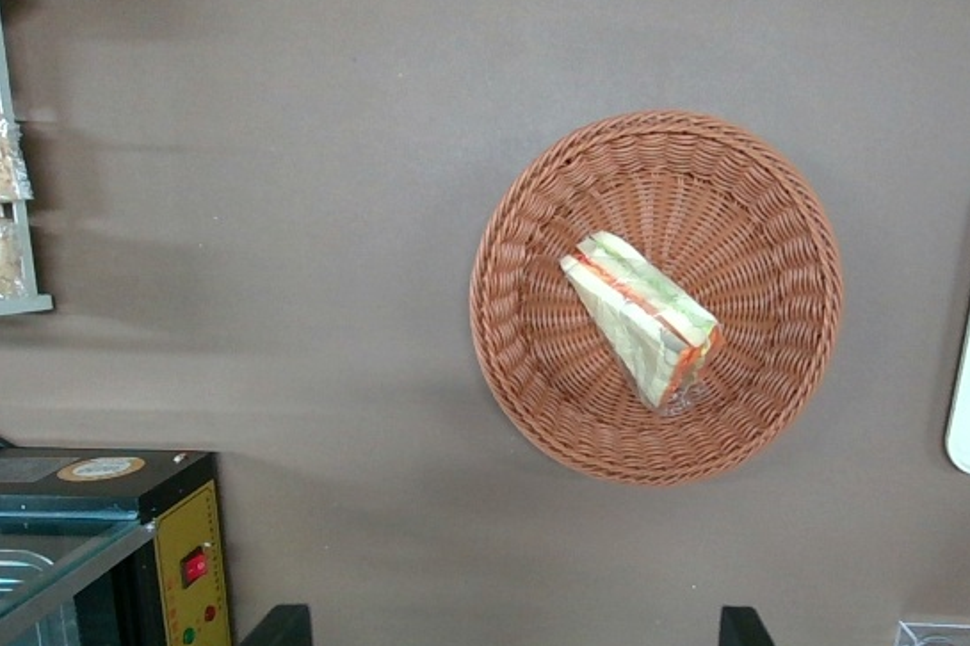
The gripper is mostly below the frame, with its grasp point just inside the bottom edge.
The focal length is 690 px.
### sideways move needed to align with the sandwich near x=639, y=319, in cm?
I'd say 6.2 centimetres right.

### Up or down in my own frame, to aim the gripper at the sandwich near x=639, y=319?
You'd move up.

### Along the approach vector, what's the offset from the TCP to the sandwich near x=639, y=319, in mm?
339 millimetres forward.

